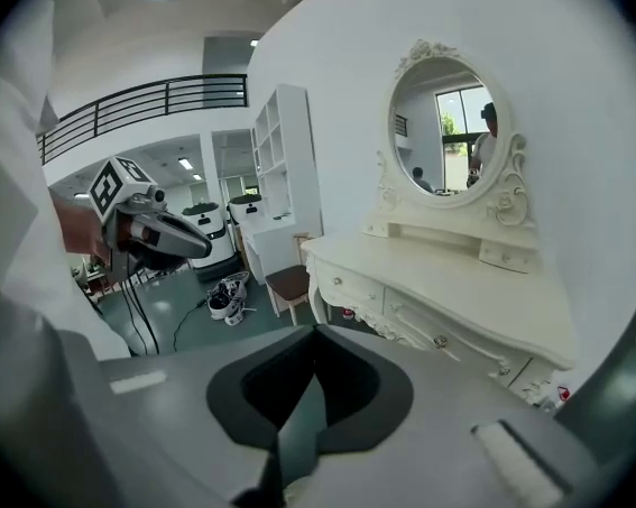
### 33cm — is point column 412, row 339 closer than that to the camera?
No.

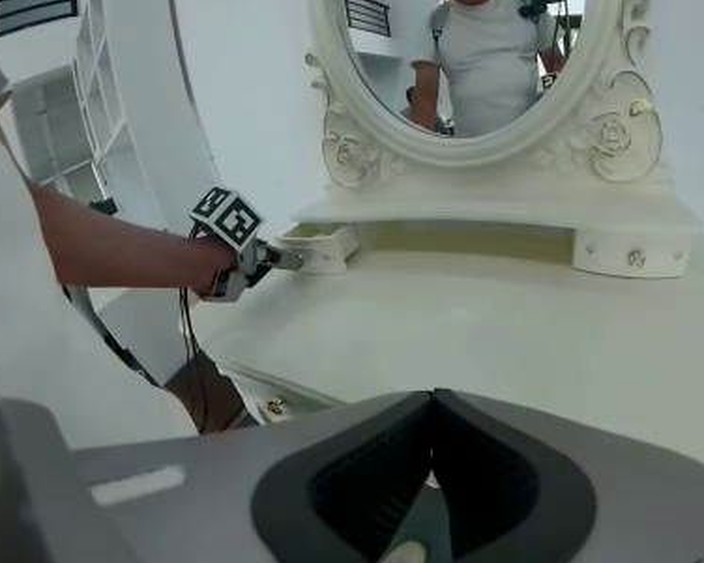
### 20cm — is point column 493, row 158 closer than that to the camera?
No.

